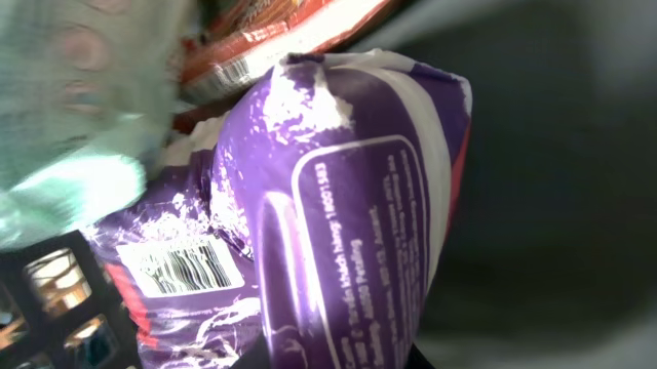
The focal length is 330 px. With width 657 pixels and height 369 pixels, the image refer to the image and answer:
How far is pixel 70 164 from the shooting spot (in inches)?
3.12

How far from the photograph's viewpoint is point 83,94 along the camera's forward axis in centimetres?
8.5

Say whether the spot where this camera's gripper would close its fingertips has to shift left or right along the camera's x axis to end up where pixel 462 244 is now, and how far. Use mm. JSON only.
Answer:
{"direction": "right", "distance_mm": 52}

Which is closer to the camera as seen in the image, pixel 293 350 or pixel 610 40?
pixel 293 350

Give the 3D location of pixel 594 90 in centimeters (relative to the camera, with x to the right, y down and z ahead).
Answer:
(7.6, -2.7, 9.5)

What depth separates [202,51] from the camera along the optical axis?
0.340ft

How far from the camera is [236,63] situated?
100 millimetres

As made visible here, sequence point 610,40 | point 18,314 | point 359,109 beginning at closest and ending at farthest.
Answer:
point 359,109 → point 610,40 → point 18,314

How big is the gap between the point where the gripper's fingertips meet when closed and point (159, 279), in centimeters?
4.9

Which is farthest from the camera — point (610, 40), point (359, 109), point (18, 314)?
point (18, 314)

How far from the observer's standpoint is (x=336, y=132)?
5.4cm

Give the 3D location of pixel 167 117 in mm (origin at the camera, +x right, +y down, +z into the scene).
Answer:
(-51, -21, 103)

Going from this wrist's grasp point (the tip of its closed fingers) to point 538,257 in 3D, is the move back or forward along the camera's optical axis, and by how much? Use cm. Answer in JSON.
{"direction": "forward", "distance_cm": 2.3}

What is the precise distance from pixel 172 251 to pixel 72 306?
90 millimetres

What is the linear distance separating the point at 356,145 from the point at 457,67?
0.072m

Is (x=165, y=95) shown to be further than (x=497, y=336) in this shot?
No

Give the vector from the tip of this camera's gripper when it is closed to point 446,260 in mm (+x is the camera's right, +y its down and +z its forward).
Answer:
(47, -3, 39)

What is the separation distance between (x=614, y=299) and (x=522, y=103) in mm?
74

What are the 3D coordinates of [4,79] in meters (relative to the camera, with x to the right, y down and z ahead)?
(-0.075, -0.024, 0.076)

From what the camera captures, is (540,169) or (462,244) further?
(462,244)

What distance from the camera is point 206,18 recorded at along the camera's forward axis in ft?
0.357

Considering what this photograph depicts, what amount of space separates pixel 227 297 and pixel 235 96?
0.061m

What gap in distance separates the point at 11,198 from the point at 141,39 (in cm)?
5.3

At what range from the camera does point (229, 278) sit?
0.088 m

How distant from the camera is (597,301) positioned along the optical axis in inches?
4.49

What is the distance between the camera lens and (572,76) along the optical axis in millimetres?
96

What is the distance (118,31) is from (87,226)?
5.5 cm
